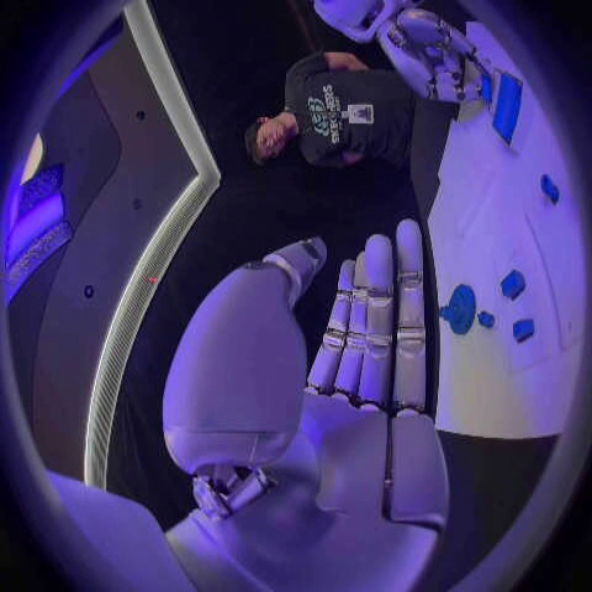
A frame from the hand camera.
Q1. What's the depth to the point at (439, 384)?
a: 26.2 centimetres
b: 69.4 centimetres
c: 113.0 centimetres
d: 42.6 centimetres
A1. a: 26.2 centimetres

Q2. Please tell me the depth of the point at (201, 199) as seen from the camera.
a: 170.8 centimetres
b: 114.4 centimetres
A2. b: 114.4 centimetres

Q3. What distance is the point at (180, 227) from the camera at?
a: 234.0 centimetres
b: 108.0 centimetres
c: 507.0 centimetres
A3. b: 108.0 centimetres

Q4. Tell me if the point at (183, 201) is beyond 40 centimetres from the camera.
a: No
b: Yes
A4. b: Yes

Q5. How far into the scene is the point at (178, 197), counting from the camera?
a: 219.9 centimetres
b: 104.9 centimetres
c: 50.1 centimetres
A5. b: 104.9 centimetres

Q6. distance camera the point at (194, 168)
a: 106.5 centimetres
b: 24.9 centimetres
c: 51.5 centimetres
A6. a: 106.5 centimetres

